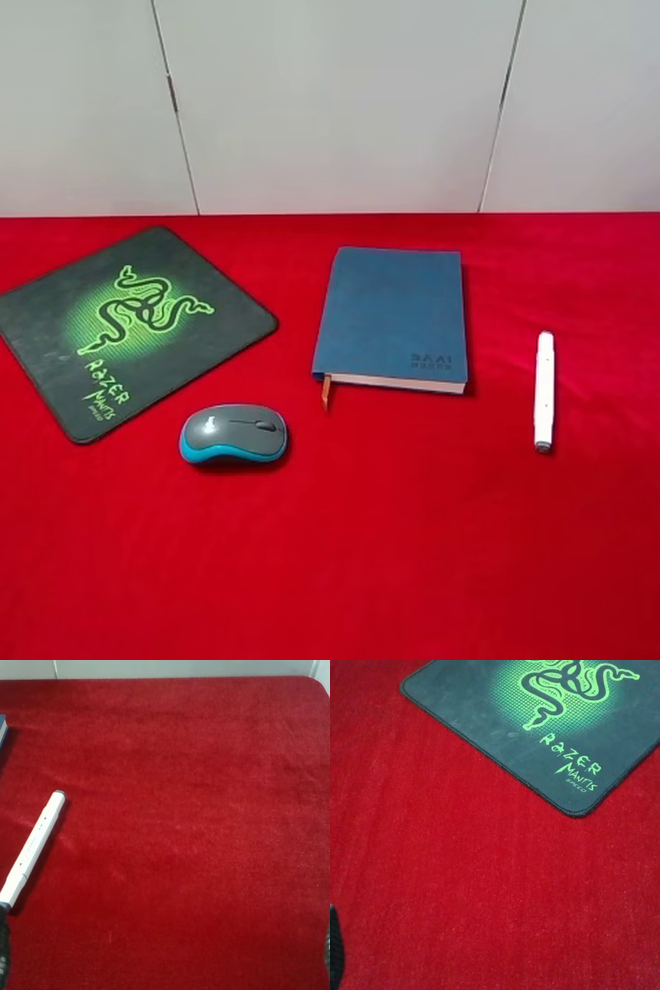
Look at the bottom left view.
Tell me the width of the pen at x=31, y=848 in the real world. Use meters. 0.018 meters
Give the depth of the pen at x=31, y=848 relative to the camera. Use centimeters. 34.7 centimeters
